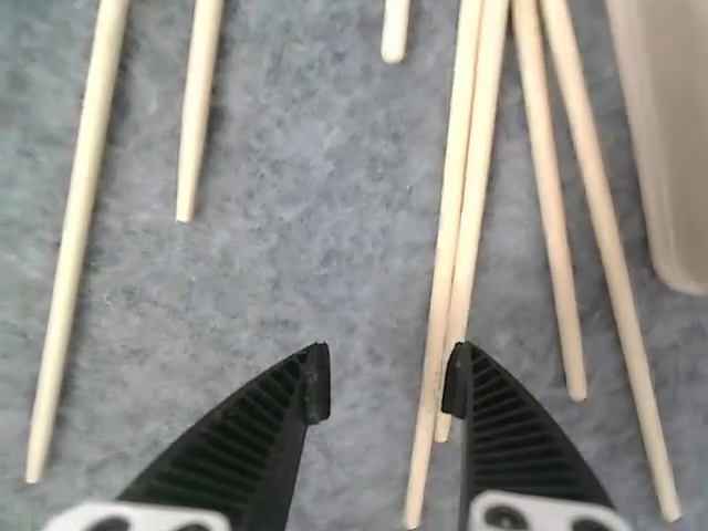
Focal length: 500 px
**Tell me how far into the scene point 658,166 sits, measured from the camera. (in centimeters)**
13.2

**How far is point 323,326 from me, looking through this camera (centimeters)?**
15.3

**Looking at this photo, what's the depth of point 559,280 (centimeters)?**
14.8

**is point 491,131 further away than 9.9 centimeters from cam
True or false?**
True.

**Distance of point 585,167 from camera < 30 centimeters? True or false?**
True.

